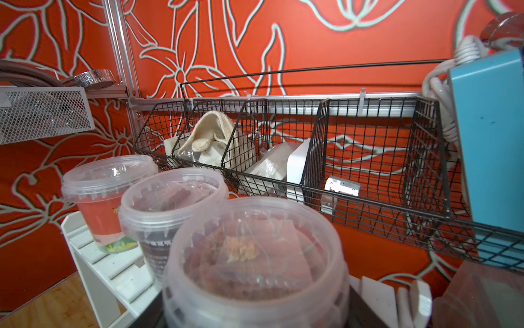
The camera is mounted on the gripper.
**right of the claw: the container located at 95,183?
1. No
2. Yes**
1.

**Teleop check — nudging the hand 40 mm forward, would it still be short of the container located at 95,183?
1. No
2. Yes**
2.

